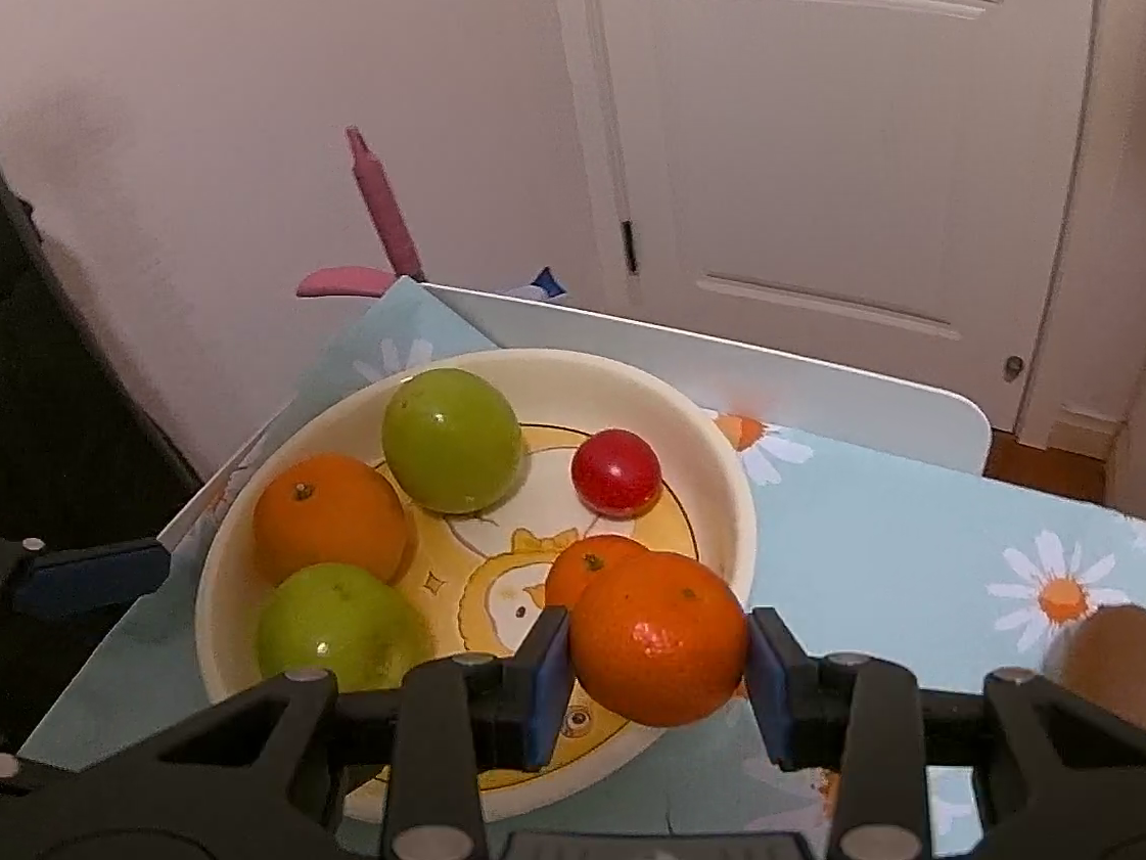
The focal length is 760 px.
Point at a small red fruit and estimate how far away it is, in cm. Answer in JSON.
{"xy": [612, 468], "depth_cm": 26.9}
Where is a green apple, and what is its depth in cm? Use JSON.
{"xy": [339, 621], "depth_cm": 20.3}
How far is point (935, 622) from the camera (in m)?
0.242
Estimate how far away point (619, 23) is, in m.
1.088
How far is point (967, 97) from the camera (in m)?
0.934
